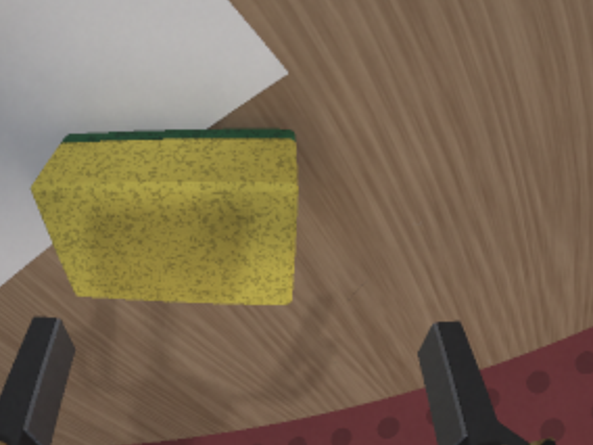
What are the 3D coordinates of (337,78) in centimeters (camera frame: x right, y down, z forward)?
(1.5, -5.1, 15.5)

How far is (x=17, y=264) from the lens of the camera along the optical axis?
21.3 cm

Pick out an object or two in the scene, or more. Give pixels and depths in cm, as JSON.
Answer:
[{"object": "sponge", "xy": [174, 214], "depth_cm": 14.5}]

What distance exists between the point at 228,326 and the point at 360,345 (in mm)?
80

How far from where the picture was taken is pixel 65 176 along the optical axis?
0.140 metres

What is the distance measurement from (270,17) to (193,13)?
2.6 centimetres

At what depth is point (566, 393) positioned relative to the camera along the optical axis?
36.5 centimetres

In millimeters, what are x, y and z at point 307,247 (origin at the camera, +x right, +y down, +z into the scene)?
(5, 12, 209)

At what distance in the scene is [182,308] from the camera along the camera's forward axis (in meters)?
0.238

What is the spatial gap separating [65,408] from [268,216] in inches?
12.55

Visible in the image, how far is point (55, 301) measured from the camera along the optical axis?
0.776ft

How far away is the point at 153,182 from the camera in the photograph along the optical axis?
139mm

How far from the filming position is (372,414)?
457mm

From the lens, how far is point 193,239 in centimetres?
15.3

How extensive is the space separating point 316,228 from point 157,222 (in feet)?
0.254
